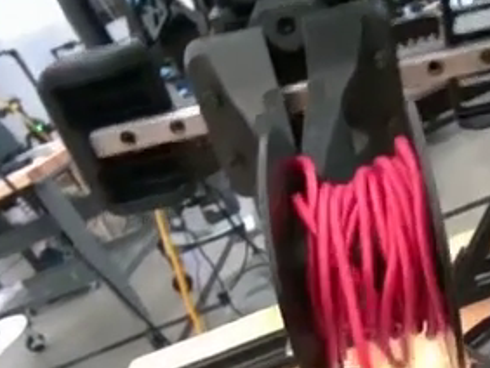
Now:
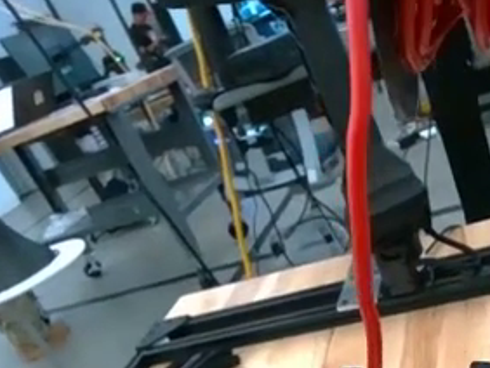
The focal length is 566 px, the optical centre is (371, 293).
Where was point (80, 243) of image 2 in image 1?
[21, 319]
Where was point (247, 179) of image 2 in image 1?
[185, 233]
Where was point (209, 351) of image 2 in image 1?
out of view
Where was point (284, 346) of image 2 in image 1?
out of view
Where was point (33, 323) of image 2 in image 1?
out of view
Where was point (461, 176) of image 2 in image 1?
hidden
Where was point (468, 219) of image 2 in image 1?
hidden
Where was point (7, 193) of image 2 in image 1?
out of view
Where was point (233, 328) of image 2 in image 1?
out of view
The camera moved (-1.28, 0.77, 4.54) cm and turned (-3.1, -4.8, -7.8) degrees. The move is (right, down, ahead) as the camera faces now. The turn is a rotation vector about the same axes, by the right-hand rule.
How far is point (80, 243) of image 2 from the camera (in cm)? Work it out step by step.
Same point in image 1: (21, 319)
Lens distortion: small
Corrected for the turn = (21, 319) rotated by (3.1, 4.8, 7.8) degrees = (85, 245)
Disparity in x = 85 - 80 = 5 px, too small to triangulate
Depth ≈ 197.4 cm
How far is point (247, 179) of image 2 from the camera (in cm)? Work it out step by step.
Same point in image 1: (185, 233)
Lens distortion: small
Corrected for the turn = (185, 233) rotated by (3.1, 4.8, 7.8) degrees = (246, 182)
Disparity in y = 182 - 179 = 3 px, too small to triangulate
Depth ≈ 272.0 cm
